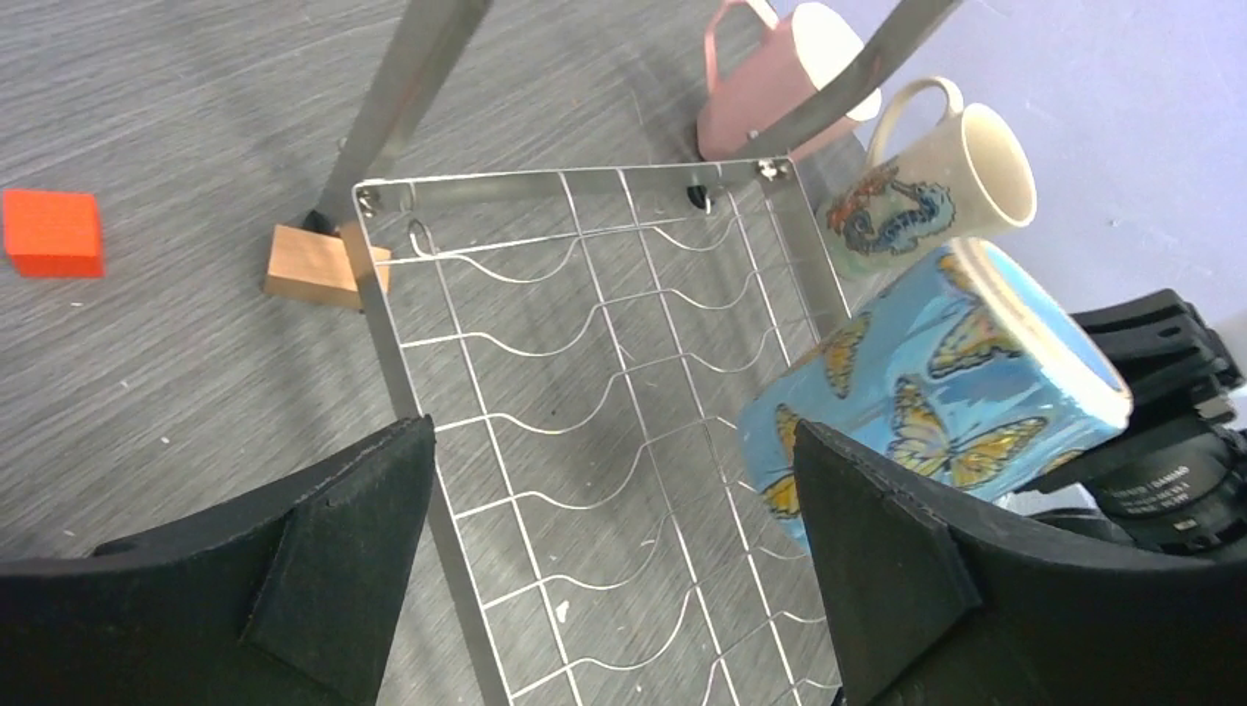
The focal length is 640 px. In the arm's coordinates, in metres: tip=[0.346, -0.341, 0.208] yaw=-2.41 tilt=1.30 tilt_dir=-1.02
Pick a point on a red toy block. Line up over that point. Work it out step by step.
Red toy block: pixel (53, 234)
Spot straight below the gripper: (401, 519)
Error right in the image ~ -0.146 m
Error up in the image ~ 0.088 m
Image right, in the arm's axes = (cos(yaw), sin(yaw)) = (cos(-2.41), sin(-2.41)) = (-0.744, -0.668)
Image up, in the arm's axes = (-sin(yaw), cos(yaw)) = (0.668, -0.744)
Move = error right * image right + error up * image up = -0.146 * (-0.744, -0.668) + 0.088 * (0.668, -0.744) = (0.167, 0.032) m
Target = tip + move = (0.346, -0.341) + (0.167, 0.032) = (0.513, -0.309) m
Length of the move = sqrt(0.167**2 + 0.032**2) = 0.170 m
Lined up before moving (within 0.02 m)? 0.170 >= 0.02, so no
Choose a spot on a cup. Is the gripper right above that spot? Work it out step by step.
Cup: pixel (950, 190)
Spot straight below the gripper: (401, 519)
Error right in the image ~ 0.311 m
Error up in the image ~ 0.229 m
Image right, in the arm's axes = (cos(yaw), sin(yaw)) = (cos(-2.41), sin(-2.41)) = (-0.744, -0.668)
Image up, in the arm's axes = (-sin(yaw), cos(yaw)) = (0.668, -0.744)
Move = error right * image right + error up * image up = 0.311 * (-0.744, -0.668) + 0.229 * (0.668, -0.744) = (-0.078, -0.378) m
Target = tip + move = (0.346, -0.341) + (-0.078, -0.378) = (0.268, -0.719) m
Length of the move = sqrt((-0.078)**2 + (-0.378)**2) = 0.386 m
Lined up (within 0.02 m)? 0.386 >= 0.02, so no
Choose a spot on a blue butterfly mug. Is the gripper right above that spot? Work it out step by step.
Blue butterfly mug: pixel (963, 378)
Spot straight below the gripper: (401, 519)
Error right in the image ~ 0.115 m
Error up in the image ~ 0.028 m
Image right, in the arm's axes = (cos(yaw), sin(yaw)) = (cos(-2.41), sin(-2.41)) = (-0.744, -0.668)
Image up, in the arm's axes = (-sin(yaw), cos(yaw)) = (0.668, -0.744)
Move = error right * image right + error up * image up = 0.115 * (-0.744, -0.668) + 0.028 * (0.668, -0.744) = (-0.067, -0.098) m
Target = tip + move = (0.346, -0.341) + (-0.067, -0.098) = (0.279, -0.439) m
Length of the move = sqrt((-0.067)**2 + (-0.098)**2) = 0.119 m
Lined up (within 0.02 m)? 0.119 >= 0.02, so no
